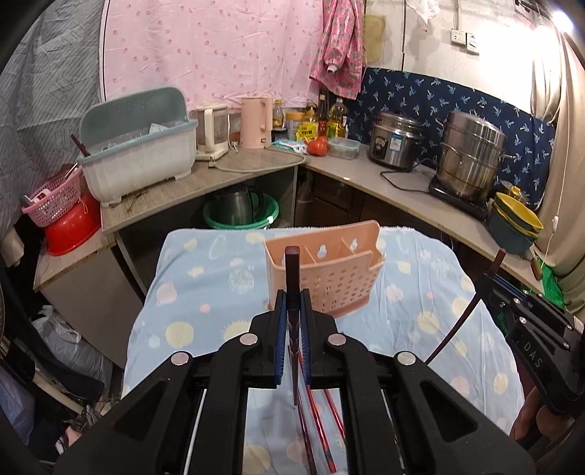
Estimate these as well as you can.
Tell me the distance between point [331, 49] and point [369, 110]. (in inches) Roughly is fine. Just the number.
18
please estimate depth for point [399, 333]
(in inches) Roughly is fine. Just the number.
13
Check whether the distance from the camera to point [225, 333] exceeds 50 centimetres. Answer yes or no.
No
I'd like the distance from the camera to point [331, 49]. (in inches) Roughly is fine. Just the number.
35
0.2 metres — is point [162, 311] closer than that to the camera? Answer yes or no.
No
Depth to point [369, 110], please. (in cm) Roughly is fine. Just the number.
117
